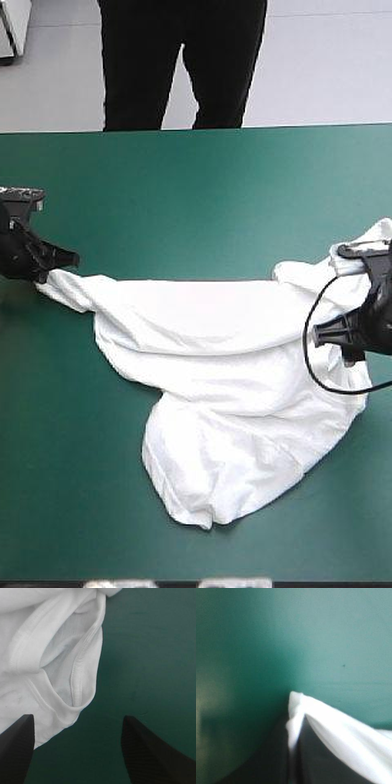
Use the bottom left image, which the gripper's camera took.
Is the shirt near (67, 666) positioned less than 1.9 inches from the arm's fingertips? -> No
